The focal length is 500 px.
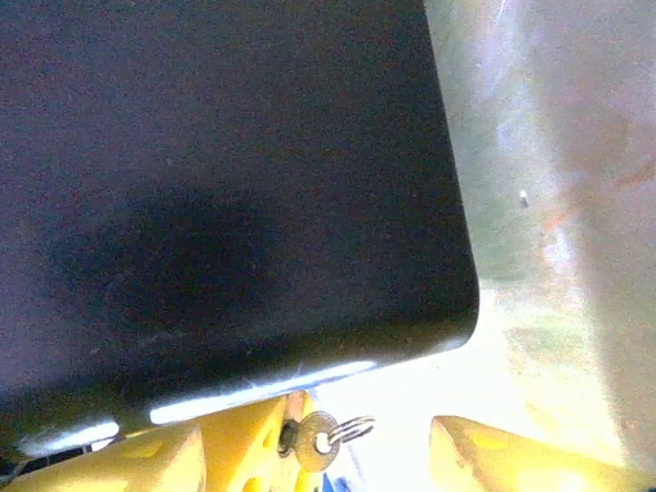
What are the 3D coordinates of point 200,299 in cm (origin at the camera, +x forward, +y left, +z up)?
(6.7, 1.7, -0.7)

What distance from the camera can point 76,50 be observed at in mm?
63

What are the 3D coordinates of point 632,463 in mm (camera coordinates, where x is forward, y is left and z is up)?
(72, -43, -31)

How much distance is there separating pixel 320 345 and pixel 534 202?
0.04 m

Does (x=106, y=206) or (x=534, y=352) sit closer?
(x=106, y=206)

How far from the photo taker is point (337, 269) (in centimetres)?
7.1

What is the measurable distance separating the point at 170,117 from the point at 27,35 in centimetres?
2.0

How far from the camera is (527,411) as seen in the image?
95 millimetres

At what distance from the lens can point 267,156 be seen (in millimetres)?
69

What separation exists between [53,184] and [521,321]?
7.7 cm

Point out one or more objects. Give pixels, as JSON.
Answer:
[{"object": "key", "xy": [316, 443]}]

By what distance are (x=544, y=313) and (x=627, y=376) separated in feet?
0.05

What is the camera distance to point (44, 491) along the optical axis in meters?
0.07

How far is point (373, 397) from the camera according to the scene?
207 millimetres

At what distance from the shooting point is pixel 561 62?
0.07m

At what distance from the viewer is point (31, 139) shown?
2.43 inches
